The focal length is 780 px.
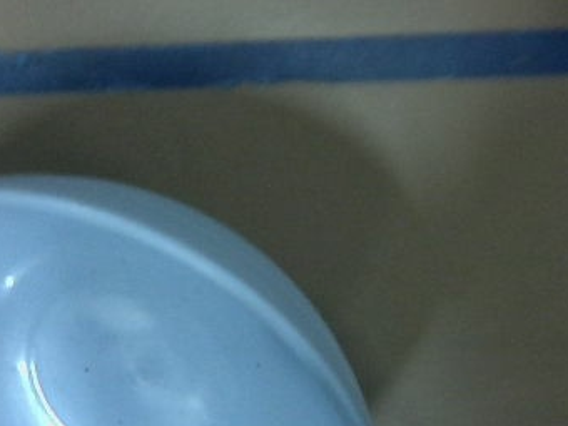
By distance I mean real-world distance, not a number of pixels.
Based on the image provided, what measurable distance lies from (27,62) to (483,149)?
4.38 inches

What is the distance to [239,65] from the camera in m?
0.185

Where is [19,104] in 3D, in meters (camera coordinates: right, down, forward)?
(-0.065, -0.027, 0.196)

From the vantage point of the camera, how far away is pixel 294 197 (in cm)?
19.4

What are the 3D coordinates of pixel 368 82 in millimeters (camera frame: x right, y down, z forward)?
(20, -30, 182)

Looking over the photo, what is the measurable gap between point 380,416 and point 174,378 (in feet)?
0.188

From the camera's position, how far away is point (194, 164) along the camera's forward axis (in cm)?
19.5

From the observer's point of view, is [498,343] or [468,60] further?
[498,343]

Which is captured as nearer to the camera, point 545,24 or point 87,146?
point 545,24

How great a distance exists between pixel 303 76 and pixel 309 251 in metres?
0.045

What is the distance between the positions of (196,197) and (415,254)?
0.057m

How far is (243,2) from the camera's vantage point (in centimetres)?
18.0

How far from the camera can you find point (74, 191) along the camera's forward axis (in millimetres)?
166

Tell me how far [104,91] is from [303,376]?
0.084 metres

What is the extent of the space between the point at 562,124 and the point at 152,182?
3.96 inches

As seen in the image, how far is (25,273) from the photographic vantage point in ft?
0.627

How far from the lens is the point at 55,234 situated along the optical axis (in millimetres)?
184

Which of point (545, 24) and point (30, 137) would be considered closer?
point (545, 24)

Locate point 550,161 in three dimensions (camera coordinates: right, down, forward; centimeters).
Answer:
(6.3, -1.2, 18.2)

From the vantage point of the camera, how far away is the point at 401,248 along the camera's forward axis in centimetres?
19.4

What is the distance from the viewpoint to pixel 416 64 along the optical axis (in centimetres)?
17.9
